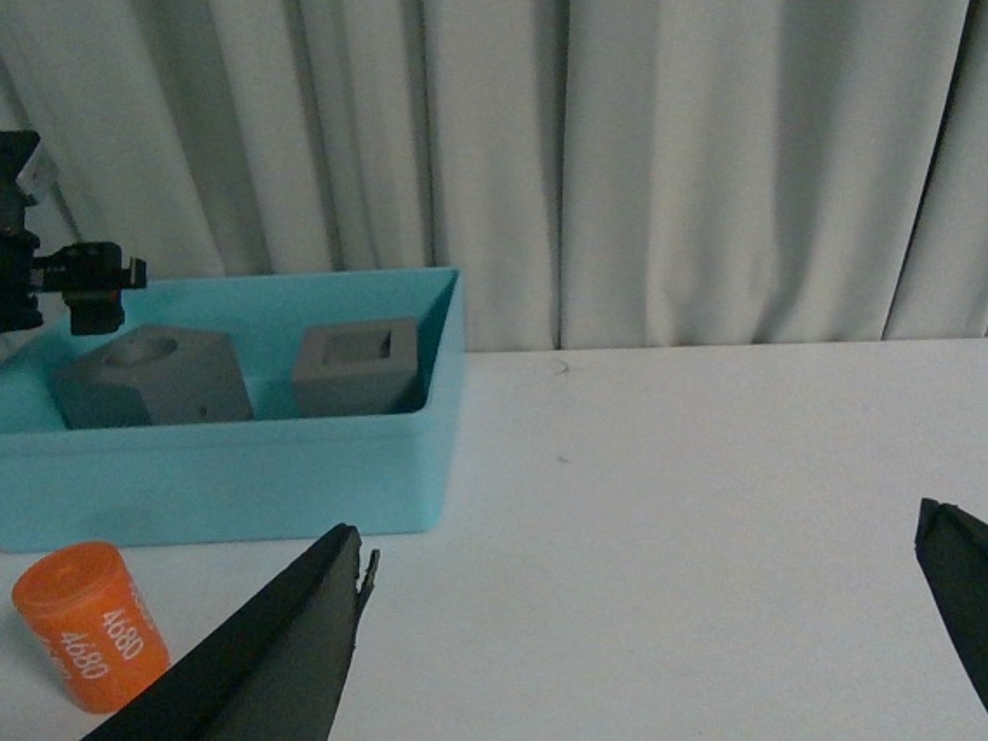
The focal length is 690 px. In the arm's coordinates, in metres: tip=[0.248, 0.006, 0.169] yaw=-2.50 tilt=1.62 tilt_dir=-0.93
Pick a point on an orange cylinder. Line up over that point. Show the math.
Orange cylinder: at (79, 601)
Going straight down, the gripper lands: below the image
Error right in the image ≈ -0.241 m
Error up in the image ≈ 0.160 m
Image right, in the arm's axes = (cos(yaw), sin(yaw)) = (cos(-2.50), sin(-2.50)) = (-0.801, -0.598)
Image up, in the arm's axes = (-sin(yaw), cos(yaw)) = (0.598, -0.801)
Move = error right * image right + error up * image up = -0.241 * (-0.801, -0.598) + 0.160 * (0.598, -0.801) = (0.289, 0.016) m
Target = tip + move = (0.248, 0.006) + (0.289, 0.016) = (0.537, 0.022) m
Length of the move = sqrt(0.289^2 + 0.016^2) = 0.289 m
Already lined up (within 0.02 m)? 0.289 >= 0.02, so no
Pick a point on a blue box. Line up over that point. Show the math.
Blue box: at (280, 474)
Going straight down, the gripper lands: below the image
Error right in the image ≈ -0.188 m
Error up in the image ≈ 0.275 m
Image right, in the arm's axes = (cos(yaw), sin(yaw)) = (cos(-2.50), sin(-2.50)) = (-0.801, -0.598)
Image up, in the arm's axes = (-sin(yaw), cos(yaw)) = (0.598, -0.801)
Move = error right * image right + error up * image up = -0.188 * (-0.801, -0.598) + 0.275 * (0.598, -0.801) = (0.315, -0.108) m
Target = tip + move = (0.248, 0.006) + (0.315, -0.108) = (0.563, -0.102) m
Length of the move = sqrt(0.315^2 + (-0.108)^2) = 0.333 m
Already lined up (within 0.02 m)? 0.333 >= 0.02, so no
